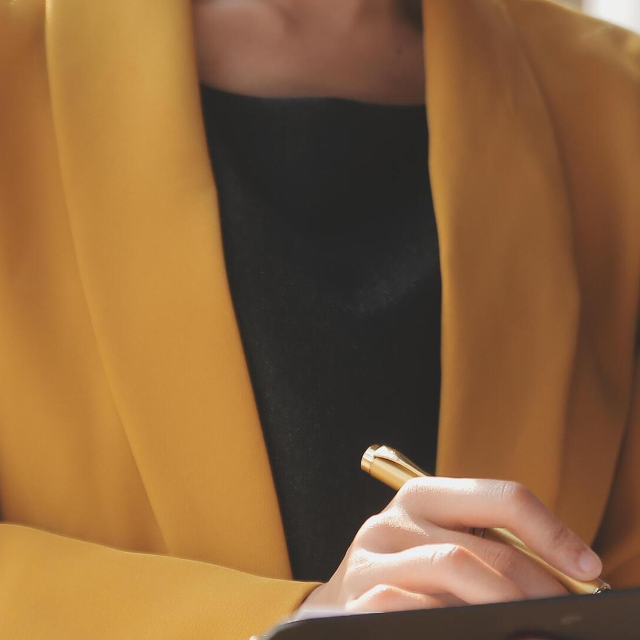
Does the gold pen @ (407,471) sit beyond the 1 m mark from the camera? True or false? false
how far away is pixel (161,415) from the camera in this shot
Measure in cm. about 84.2 cm
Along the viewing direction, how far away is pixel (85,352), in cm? about 86.0 cm
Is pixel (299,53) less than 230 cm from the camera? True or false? true
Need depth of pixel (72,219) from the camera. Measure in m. about 0.855 m
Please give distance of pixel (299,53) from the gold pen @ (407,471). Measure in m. about 0.288 m
